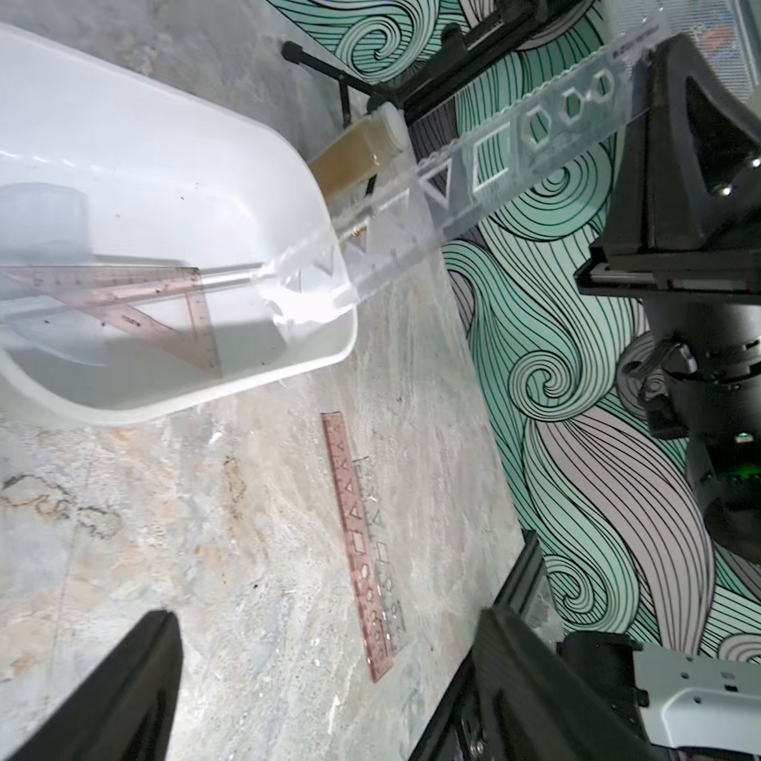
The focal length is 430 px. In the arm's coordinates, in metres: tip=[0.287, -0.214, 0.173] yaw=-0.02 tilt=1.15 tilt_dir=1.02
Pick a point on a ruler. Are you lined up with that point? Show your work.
Ruler: at (368, 598)
Where the gripper would land if lowered vertically: (58, 617)
Error right in the image: about 0.241 m
Error up in the image: about 0.009 m
Image right, in the arm's axes = (cos(yaw), sin(yaw)) = (cos(-0.02), sin(-0.02)) = (1.000, -0.020)
Image up, in the arm's axes = (-sin(yaw), cos(yaw)) = (0.020, 1.000)
Move = error right * image right + error up * image up = 0.241 * (1.000, -0.020) + 0.009 * (0.020, 1.000) = (0.241, 0.004) m
Target = tip + move = (0.287, -0.214) + (0.241, 0.004) = (0.528, -0.210) m
Distance to move = sqrt(0.241^2 + 0.004^2) = 0.241 m
Lined up (within 0.02 m)? 0.241 >= 0.02, so no
